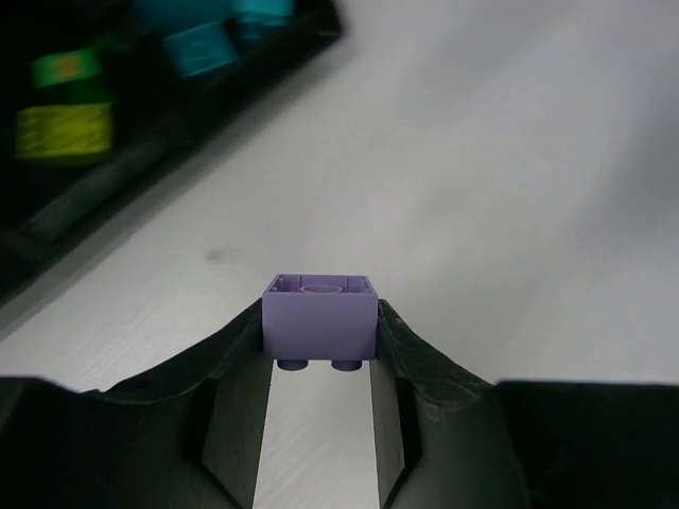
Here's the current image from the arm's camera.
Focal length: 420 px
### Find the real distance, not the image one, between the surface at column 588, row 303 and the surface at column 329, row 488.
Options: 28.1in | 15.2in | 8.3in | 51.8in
8.3in

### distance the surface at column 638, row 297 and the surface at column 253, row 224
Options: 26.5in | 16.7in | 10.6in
10.6in

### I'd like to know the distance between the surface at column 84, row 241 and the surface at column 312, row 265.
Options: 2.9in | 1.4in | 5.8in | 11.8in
5.8in

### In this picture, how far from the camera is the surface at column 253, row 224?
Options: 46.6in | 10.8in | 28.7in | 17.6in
10.8in

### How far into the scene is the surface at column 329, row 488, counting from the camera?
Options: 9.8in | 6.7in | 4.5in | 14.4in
9.8in

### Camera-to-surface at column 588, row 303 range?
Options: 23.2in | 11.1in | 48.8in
11.1in

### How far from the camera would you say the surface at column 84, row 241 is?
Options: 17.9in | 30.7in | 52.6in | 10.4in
10.4in

